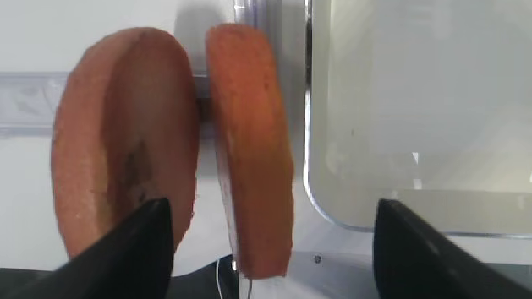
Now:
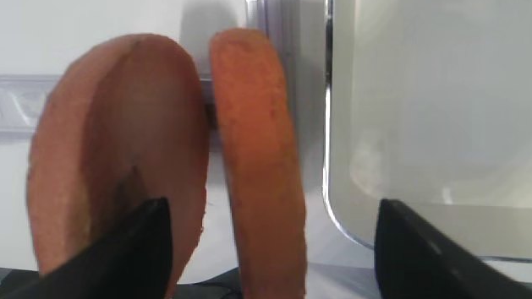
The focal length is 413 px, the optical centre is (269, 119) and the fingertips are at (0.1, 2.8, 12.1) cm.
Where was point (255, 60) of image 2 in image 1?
[250, 46]
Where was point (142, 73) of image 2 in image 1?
[148, 60]
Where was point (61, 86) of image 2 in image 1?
[81, 66]
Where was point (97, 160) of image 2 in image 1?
[114, 129]
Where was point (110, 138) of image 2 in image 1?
[124, 112]
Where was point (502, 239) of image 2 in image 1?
[465, 217]
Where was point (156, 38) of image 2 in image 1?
[159, 32]
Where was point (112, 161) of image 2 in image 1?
[125, 132]
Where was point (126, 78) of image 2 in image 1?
[136, 62]
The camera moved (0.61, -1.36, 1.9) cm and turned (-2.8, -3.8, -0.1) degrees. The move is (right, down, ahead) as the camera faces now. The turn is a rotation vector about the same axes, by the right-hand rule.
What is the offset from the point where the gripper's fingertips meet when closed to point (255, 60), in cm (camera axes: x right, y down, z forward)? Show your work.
Match in image 1: (250, 46)
Lens distortion: small
With the camera's turn undone = (250, 46) rotated by (2.8, 3.8, 0.1) degrees = (278, 25)
Parallax in y = 25 - 60 = -35 px
Pixels from centre = 25 - 119 = -94 px
Depth = (focal length * move down - pixels from centre * move ahead) / parallax = (413 * (-1.36) - (-94) * 1.9) / (-35) = (-561.68 - (-178.6)) / (-35) = -383.08 / (-35) = 10.9 cm
Right of the camera = (x - centre x) * depth / focal length = (255 - 269) * 10.9 / 413 = -0.4 cm
Down from the camera = (y - centre y) * depth / focal length = (60 - 119) * 10.9 / 413 = -1.6 cm
Offset = (right, down, depth) - fingertips = (-0.4, -1.6, 10.9) - (0.1, 2.8, 12.1) = (-0.5, -4.4, -1.2) cm
If I closed now, would that point be between the fingertips? no
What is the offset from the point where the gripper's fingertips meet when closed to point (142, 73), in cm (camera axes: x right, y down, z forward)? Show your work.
Match in image 1: (148, 60)
Lens distortion: small
With the camera's turn undone = (148, 60) rotated by (2.8, 3.8, 0.1) degrees = (176, 40)
Parallax in x = 176 - 142 = 34 px
Pixels from centre = 176 - 269 = -93 px
Depth = (focal length * move right - pixels from centre * move ahead) / parallax = (413 * 0.61 - (-93) * 1.9) / 34 = (251.93 - (-176.7)) / 34 = 428.63 / 34 = 12.6 cm
Right of the camera = (x - centre x) * depth / focal length = (142 - 269) * 12.6 / 413 = -3.9 cm
Down from the camera = (y - centre y) * depth / focal length = (73 - 119) * 12.6 / 413 = -1.4 cm
Offset = (right, down, depth) - fingertips = (-3.9, -1.4, 12.6) - (0.1, 2.8, 12.1) = (-4.0, -4.2, 0.5) cm
If I closed now, would that point be between the fingertips? no
